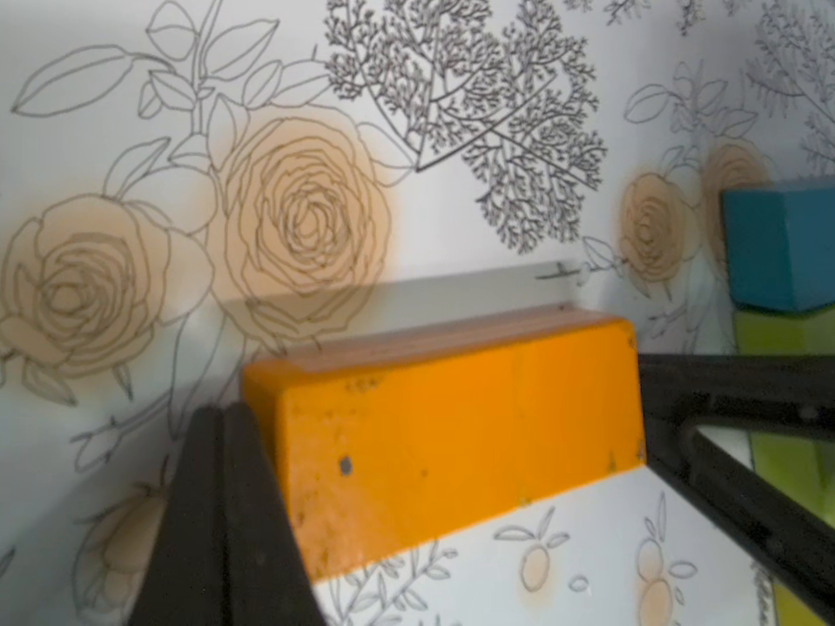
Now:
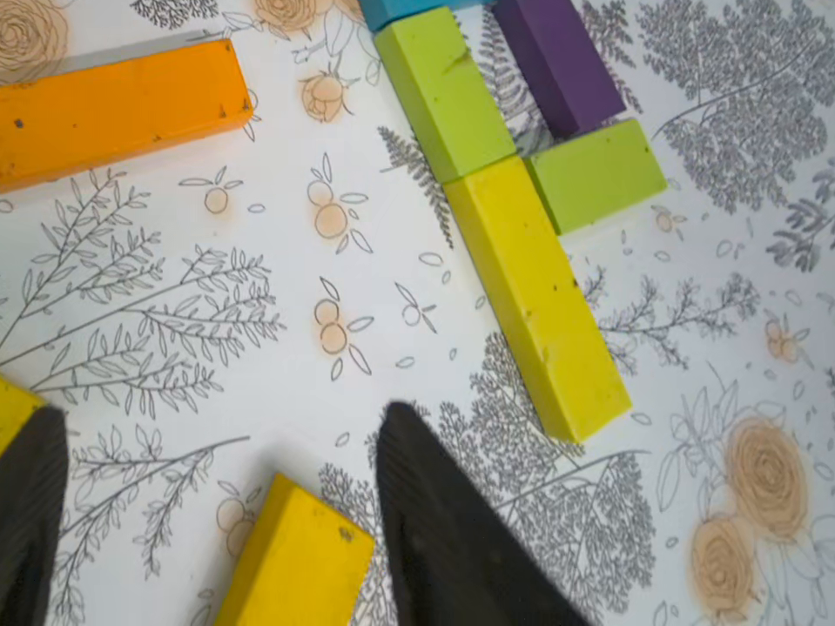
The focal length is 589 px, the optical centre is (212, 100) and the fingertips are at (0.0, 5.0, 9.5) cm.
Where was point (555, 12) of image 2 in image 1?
out of view
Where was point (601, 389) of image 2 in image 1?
out of view
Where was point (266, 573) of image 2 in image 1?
out of view
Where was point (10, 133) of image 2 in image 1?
[329, 485]
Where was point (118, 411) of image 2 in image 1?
out of view
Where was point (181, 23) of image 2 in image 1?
[534, 245]
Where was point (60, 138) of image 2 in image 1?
[399, 499]
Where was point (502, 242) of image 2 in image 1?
out of view
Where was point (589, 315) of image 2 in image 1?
out of view
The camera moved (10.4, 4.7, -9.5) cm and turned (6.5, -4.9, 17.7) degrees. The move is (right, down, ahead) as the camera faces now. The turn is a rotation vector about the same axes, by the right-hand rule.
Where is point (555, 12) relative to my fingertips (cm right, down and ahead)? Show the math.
Same point in image 1: out of view, so can't triangulate
Depth by eye ≈ 25.1 cm
Right of the camera ≈ 14.6 cm
Down from the camera ≈ -3.5 cm
From the fingertips = (right, down, depth) − fingertips = (14.6, -3.5, 25.1) − (0.0, 5.0, 9.5) = (14.6, -8.5, 15.6) cm
Would the fingertips close on that exact spot? no
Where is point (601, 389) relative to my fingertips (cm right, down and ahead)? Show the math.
Same point in image 1: out of view, so can't triangulate
Depth by eye ≈ 20.3 cm
Right of the camera ≈ 13.4 cm
Down from the camera ≈ 9.4 cm
From the fingertips = (right, down, depth) − fingertips = (13.4, 9.4, 20.3) − (0.0, 5.0, 9.5) = (13.4, 4.4, 10.8) cm
Would the fingertips close on that exact spot? no
